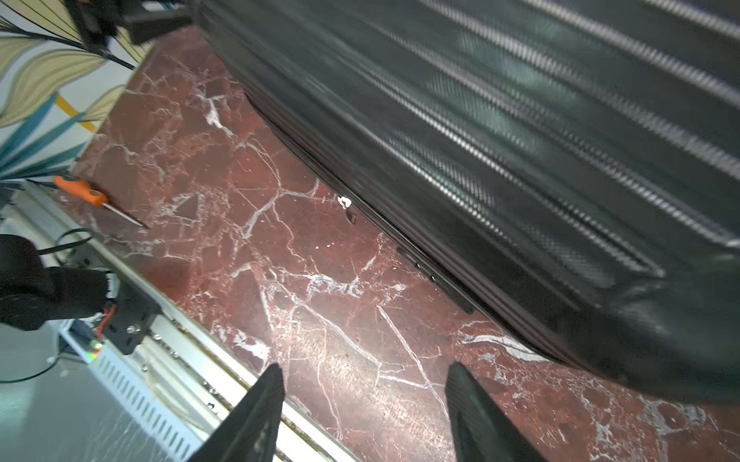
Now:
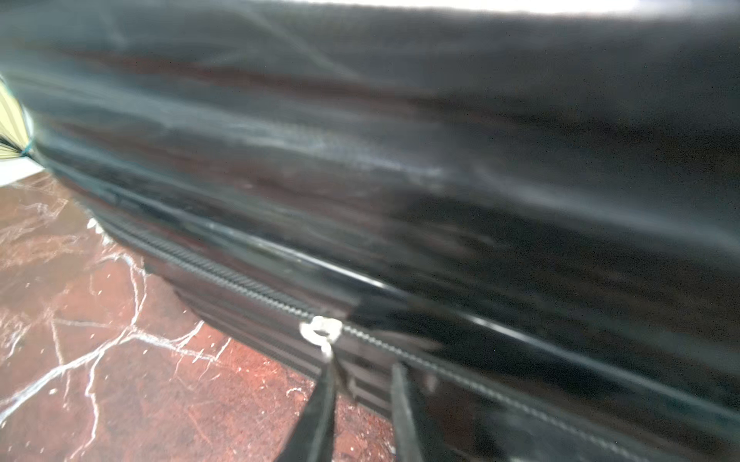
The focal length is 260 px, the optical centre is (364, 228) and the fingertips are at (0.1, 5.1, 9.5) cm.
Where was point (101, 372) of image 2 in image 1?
[279, 211]
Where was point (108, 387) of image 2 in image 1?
[287, 217]
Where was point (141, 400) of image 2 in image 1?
[305, 221]
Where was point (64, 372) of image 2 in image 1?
[261, 212]
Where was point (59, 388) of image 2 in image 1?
[264, 219]
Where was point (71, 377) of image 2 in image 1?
[266, 214]
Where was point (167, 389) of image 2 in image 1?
[315, 215]
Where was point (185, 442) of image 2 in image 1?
[334, 235]
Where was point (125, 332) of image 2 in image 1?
[278, 191]
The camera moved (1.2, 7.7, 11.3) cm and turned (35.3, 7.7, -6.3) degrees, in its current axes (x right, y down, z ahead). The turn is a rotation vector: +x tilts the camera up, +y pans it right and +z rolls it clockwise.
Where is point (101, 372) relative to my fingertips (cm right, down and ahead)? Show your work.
Match in image 1: (279, 211)
Lens distortion: small
Without the rotation = (279, 211) rotated by (-35.3, -7.7, 6.3) degrees = (212, 377)
Shift in x = 212 - 101 = 111 px
Pixels from centre = 212 - 364 = -152 px
Depth = (focal length * move right - pixels from centre * move ahead) / shift = (260 * 1.2 - (-152) * 11.3) / 111 = (312 - (-1717.6)) / 111 = 2029.6 / 111 = 18.3 cm
Right of the camera: about -18.6 cm
Down from the camera: about 9.6 cm
From the fingertips = (right, down, depth) - fingertips = (-18.6, 9.6, 18.3) - (0.1, 5.1, 9.5) = (-18.7, 4.5, 8.8) cm
Between the fingers? no
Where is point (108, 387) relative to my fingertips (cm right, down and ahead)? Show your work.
Match in image 1: (287, 217)
Lens distortion: small
Without the rotation = (287, 217) rotated by (-35.3, -7.7, 6.3) degrees = (220, 387)
Shift in x = 220 - 108 = 112 px
Pixels from centre = 220 - 364 = -144 px
Depth = (focal length * move right - pixels from centre * move ahead) / shift = (260 * 1.2 - (-144) * 11.3) / 112 = (312 - (-1627.2)) / 112 = 1939.2 / 112 = 17.3 cm
Right of the camera: about -17.1 cm
Down from the camera: about 10.0 cm
From the fingertips = (right, down, depth) - fingertips = (-17.1, 10.0, 17.3) - (0.1, 5.1, 9.5) = (-17.2, 4.9, 7.8) cm
Between the fingers? no
